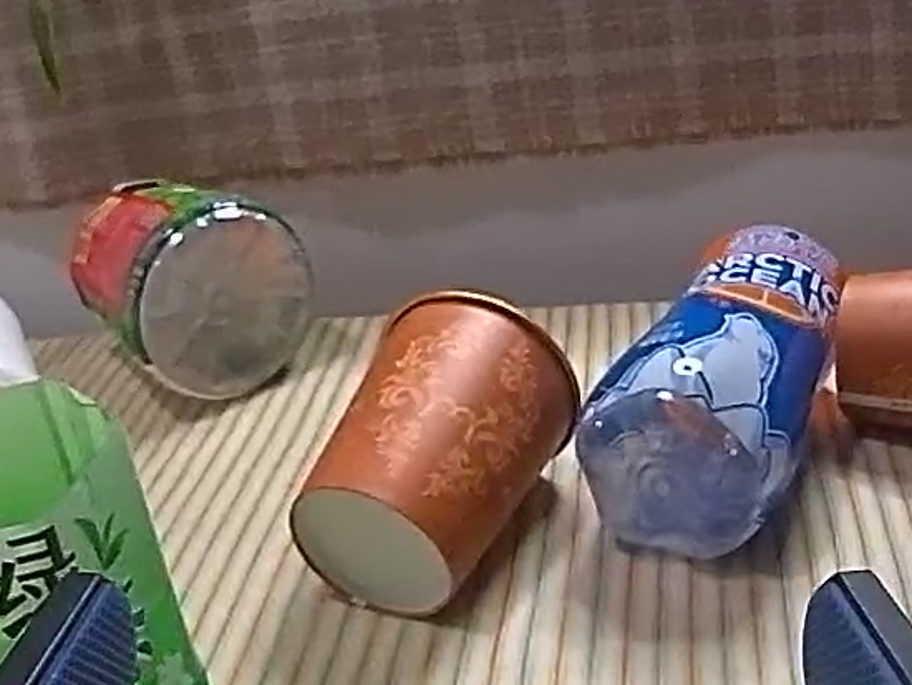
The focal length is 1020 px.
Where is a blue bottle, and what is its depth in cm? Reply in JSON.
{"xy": [723, 412], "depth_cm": 27.5}
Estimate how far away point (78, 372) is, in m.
0.462
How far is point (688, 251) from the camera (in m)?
0.497
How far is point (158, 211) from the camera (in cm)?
40.5
